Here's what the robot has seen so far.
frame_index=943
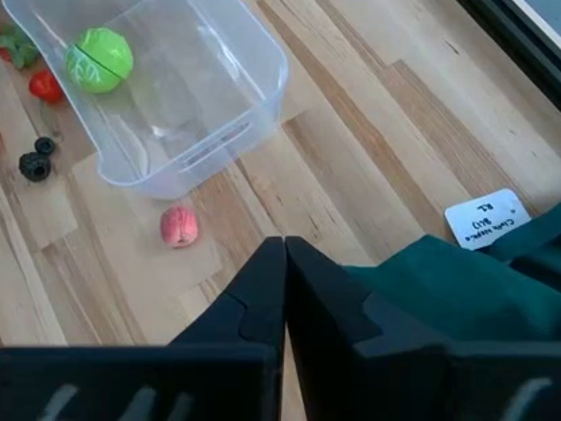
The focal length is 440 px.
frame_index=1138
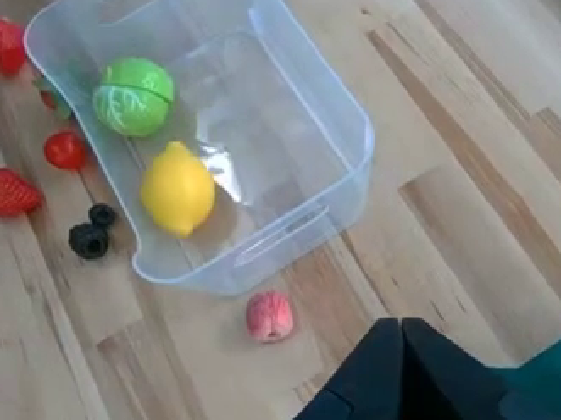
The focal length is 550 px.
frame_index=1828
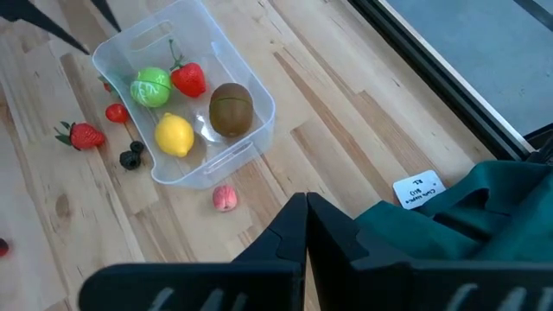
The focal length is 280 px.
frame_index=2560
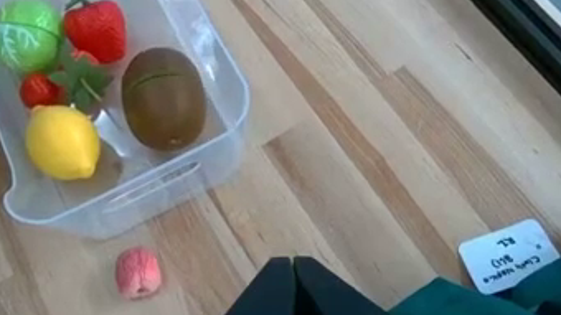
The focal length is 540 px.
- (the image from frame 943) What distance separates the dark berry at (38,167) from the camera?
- 36.1 centimetres
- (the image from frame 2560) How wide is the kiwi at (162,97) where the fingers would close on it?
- 5.4 centimetres
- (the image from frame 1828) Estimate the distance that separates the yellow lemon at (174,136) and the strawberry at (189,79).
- 8.0 centimetres
